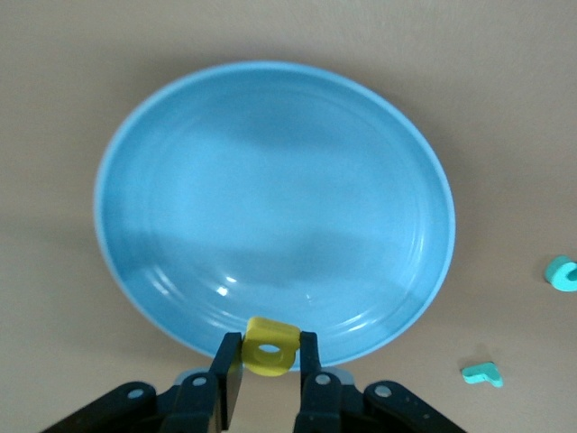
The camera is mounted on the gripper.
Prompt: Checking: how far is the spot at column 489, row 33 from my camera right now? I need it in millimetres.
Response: Approximately 162mm.

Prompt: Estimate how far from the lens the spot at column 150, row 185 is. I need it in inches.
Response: 7.8in or so.

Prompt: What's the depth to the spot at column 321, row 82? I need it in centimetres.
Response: Looks like 16.0cm.

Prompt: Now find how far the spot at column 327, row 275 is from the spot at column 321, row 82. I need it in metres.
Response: Around 0.121m.

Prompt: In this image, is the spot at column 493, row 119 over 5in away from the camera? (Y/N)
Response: Y.

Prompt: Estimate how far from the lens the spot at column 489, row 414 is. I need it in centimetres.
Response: Estimated at 29.9cm.

